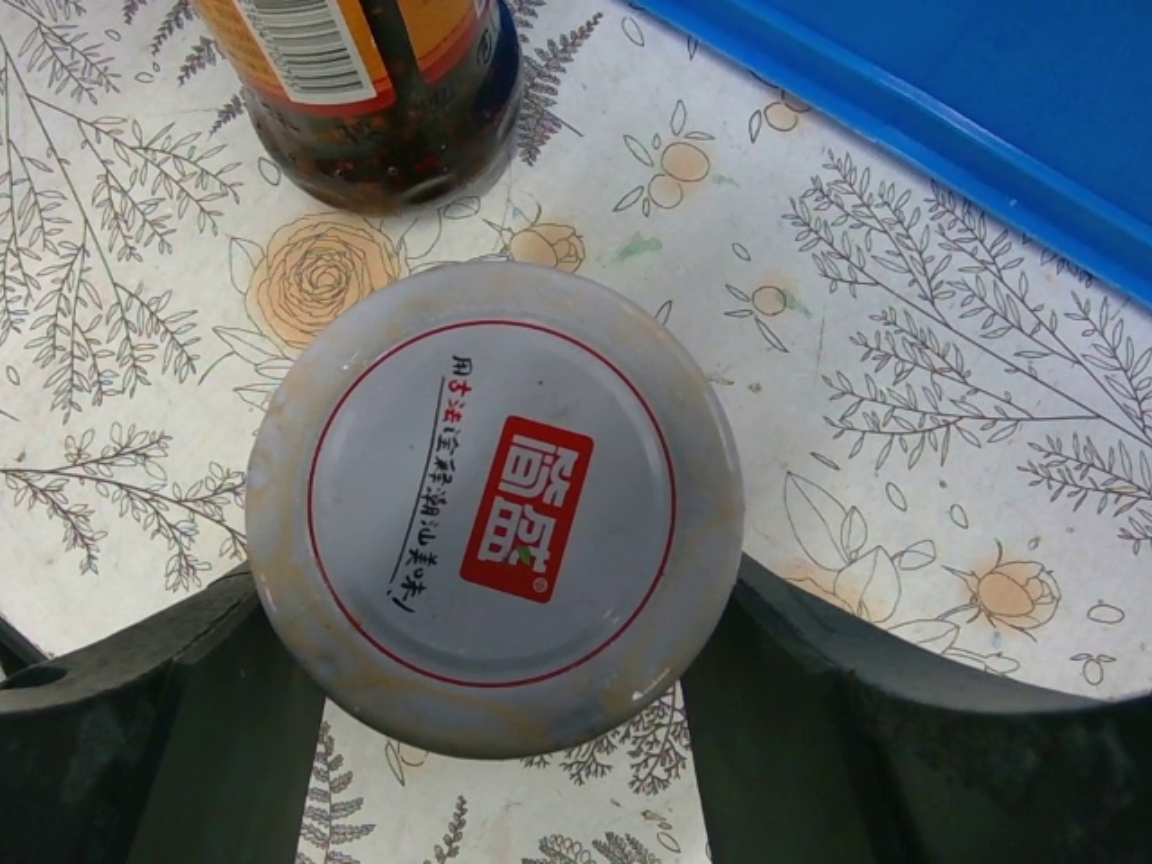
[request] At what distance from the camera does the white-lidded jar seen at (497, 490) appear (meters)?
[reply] 0.093 m.
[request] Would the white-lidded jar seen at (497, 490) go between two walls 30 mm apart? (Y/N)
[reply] N.
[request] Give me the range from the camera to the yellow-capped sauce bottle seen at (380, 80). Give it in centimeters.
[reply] 14.8 cm.
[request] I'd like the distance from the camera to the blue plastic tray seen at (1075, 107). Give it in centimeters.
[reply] 16.3 cm.
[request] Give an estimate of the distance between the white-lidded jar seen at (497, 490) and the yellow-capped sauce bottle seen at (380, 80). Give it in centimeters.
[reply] 9.6 cm.
